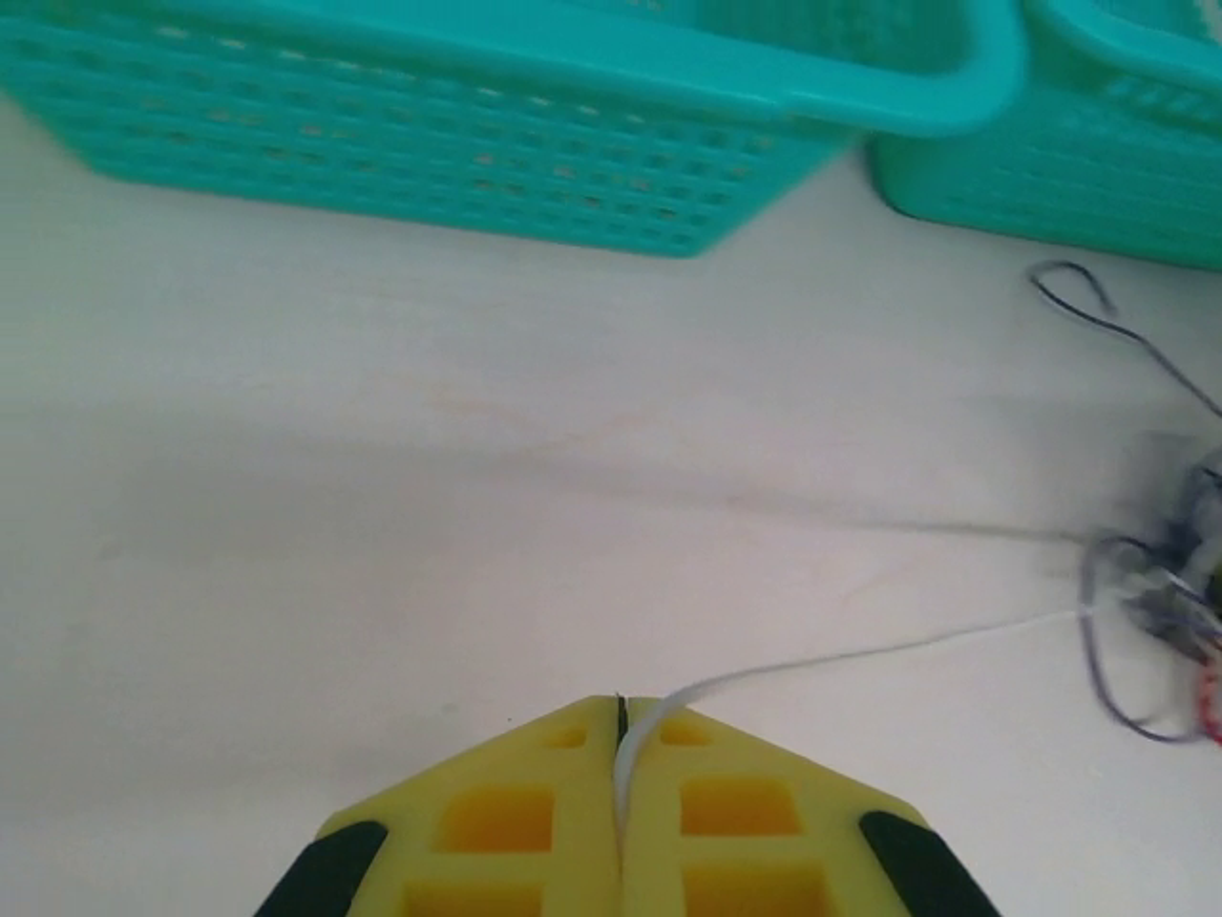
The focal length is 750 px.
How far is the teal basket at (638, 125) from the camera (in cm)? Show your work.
Real size ≈ 21.8 cm
Edges: (50, 127), (978, 127)
Size in pixels = 978 − 50 = 928 px
Distance = focal length × real size / size in pixels = 750 × 21.8 / 928 = 17.6 cm
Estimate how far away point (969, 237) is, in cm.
29.2
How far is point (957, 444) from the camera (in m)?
0.253
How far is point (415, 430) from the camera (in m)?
0.209
